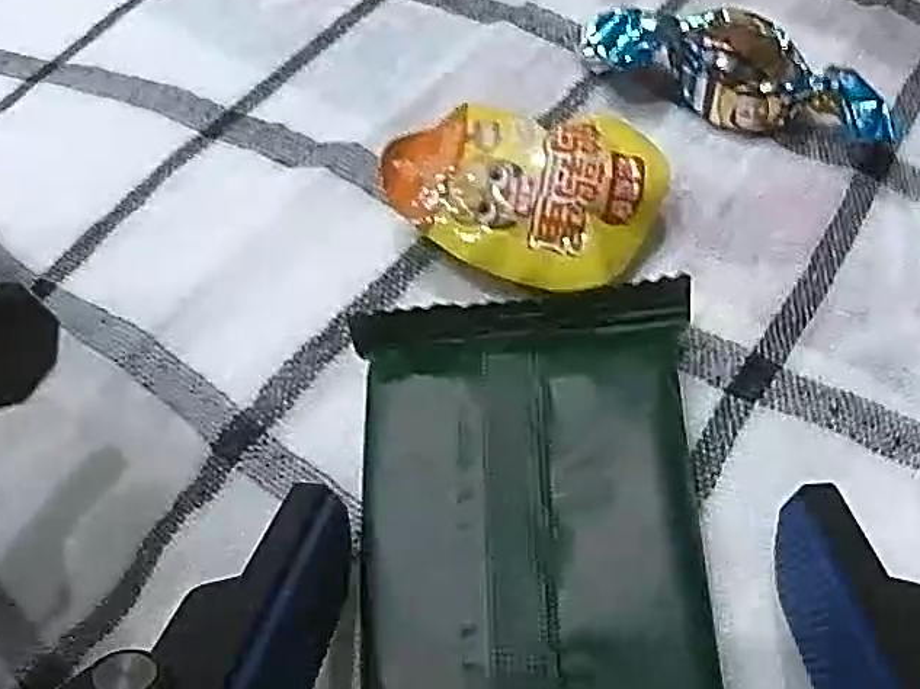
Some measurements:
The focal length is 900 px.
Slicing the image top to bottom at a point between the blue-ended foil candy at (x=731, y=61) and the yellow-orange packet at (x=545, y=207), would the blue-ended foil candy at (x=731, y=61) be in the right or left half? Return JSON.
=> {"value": "right"}
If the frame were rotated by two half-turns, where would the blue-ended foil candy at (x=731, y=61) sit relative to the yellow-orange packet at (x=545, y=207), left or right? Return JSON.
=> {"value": "right"}
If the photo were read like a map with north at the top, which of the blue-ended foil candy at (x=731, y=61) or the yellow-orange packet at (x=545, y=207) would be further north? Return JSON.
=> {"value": "the blue-ended foil candy"}
